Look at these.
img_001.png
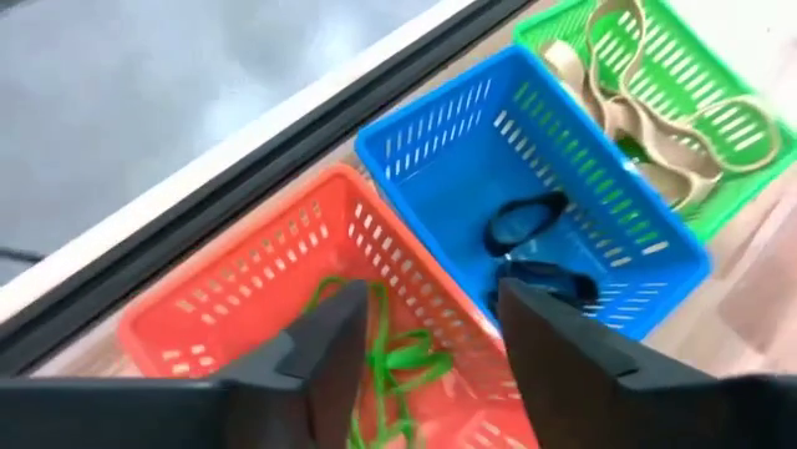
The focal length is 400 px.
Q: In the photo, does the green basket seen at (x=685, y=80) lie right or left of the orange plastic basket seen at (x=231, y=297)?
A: Right
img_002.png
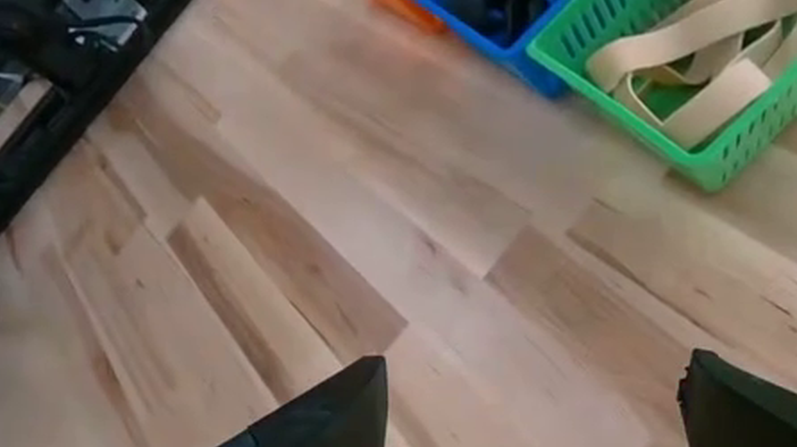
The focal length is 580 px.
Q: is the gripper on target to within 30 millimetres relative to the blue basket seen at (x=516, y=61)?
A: No
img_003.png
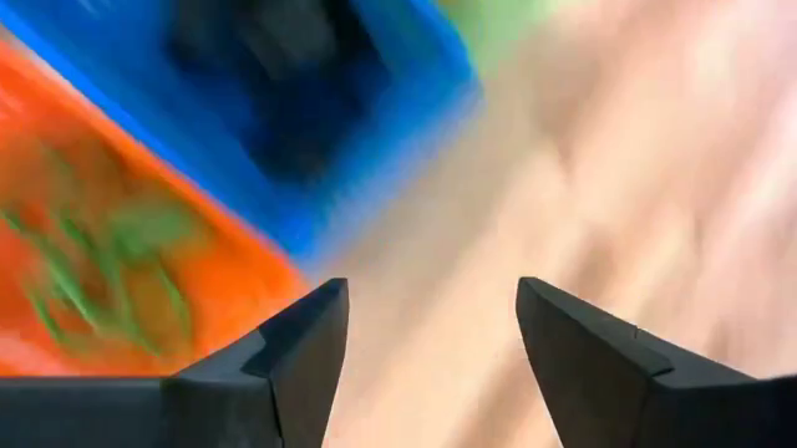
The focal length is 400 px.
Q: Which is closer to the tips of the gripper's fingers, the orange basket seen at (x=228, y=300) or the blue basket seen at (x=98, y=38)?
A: The orange basket
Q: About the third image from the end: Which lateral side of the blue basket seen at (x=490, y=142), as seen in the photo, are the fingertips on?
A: Left
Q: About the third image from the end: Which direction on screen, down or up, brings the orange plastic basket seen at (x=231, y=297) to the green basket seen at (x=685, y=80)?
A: Up
